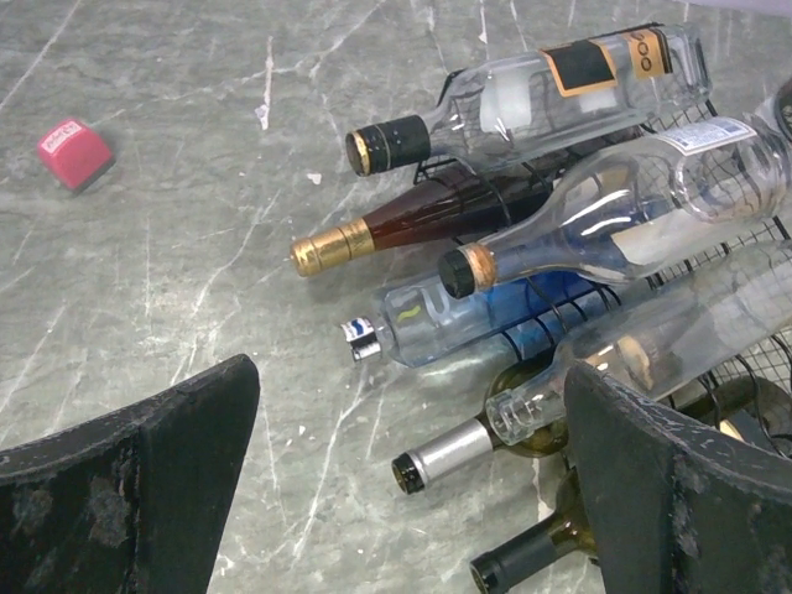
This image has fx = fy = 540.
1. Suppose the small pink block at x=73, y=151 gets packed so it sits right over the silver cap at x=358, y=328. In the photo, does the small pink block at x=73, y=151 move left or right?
Right.
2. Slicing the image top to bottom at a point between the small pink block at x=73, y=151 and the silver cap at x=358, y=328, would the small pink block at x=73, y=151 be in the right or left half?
Left.
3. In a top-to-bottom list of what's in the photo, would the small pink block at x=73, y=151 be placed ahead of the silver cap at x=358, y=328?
Yes.
